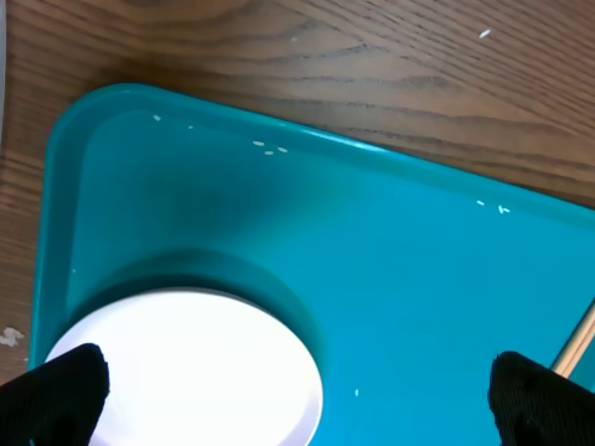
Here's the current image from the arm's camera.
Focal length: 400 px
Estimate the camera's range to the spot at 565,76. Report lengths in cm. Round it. 24 centimeters
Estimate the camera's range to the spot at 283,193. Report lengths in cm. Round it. 25 centimeters
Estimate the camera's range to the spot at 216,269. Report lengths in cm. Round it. 26 centimeters
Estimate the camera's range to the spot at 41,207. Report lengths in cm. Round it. 23 centimeters
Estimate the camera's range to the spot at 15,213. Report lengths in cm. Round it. 24 centimeters
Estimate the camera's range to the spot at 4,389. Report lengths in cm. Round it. 7 centimeters
